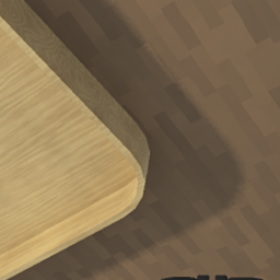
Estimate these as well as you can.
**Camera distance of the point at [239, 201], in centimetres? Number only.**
40.7

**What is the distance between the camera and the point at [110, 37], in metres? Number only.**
0.349

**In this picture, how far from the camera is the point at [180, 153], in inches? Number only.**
15.4

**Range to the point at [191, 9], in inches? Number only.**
13.1

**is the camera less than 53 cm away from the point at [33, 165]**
Yes.

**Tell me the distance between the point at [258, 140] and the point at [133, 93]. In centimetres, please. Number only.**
8.3

